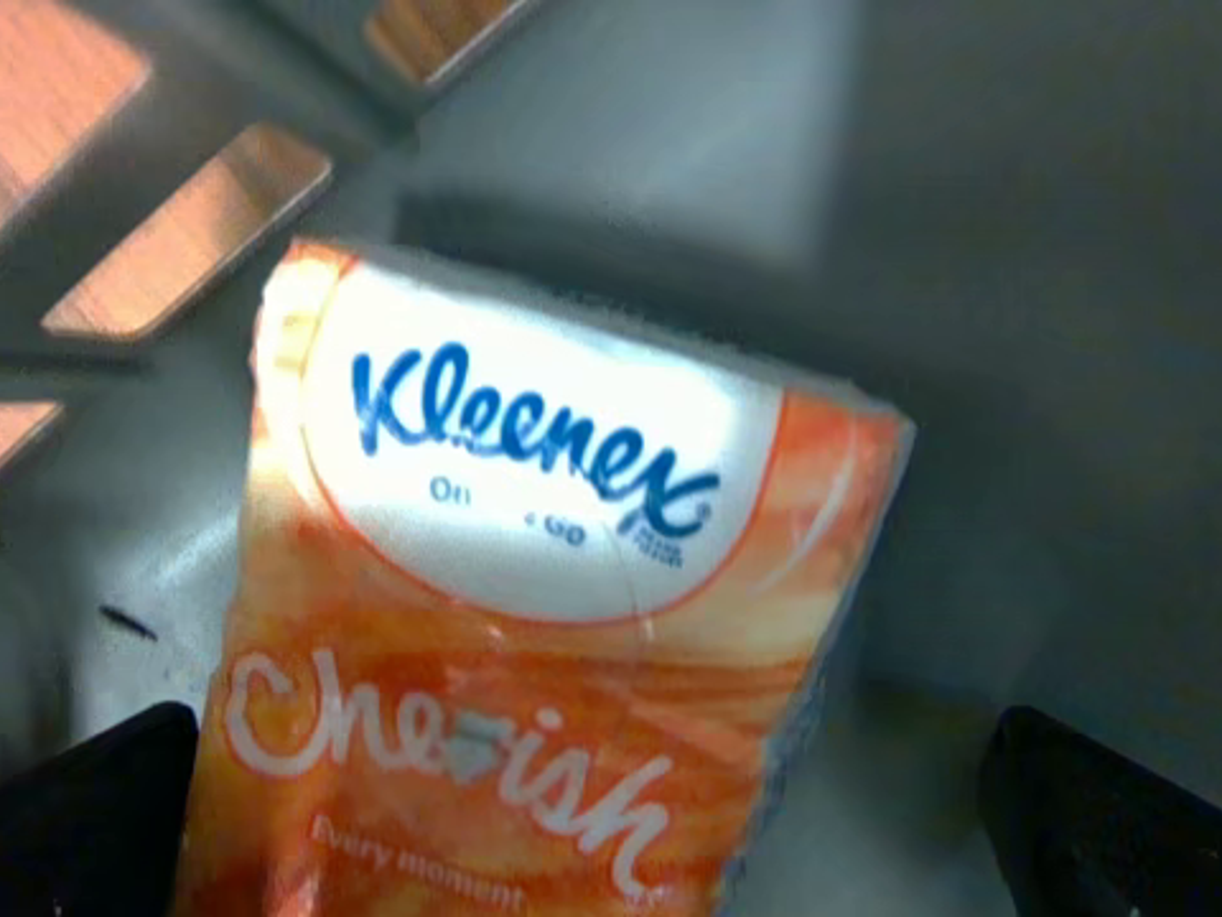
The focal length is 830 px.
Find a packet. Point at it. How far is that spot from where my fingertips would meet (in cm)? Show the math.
Where the fingertips would meet: at (581, 752), depth ≈ 9.5 cm
Packet: at (563, 497), depth ≈ 6.7 cm
Forward = object depth - fingertip depth = 6.7 - 9.5 = -2.8 cm
Right of the fingertips ≈ -0.1 cm
Down from the fingertips ≈ -3.1 cm
Distance = sqrt(forward^2 + right^2 + down^2) = sqrt((-2.8)^2 + (-0.1)^2 + (-3.1)^2) = 4.2 cm
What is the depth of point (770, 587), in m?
0.067
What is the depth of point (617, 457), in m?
0.066
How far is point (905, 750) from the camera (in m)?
0.097
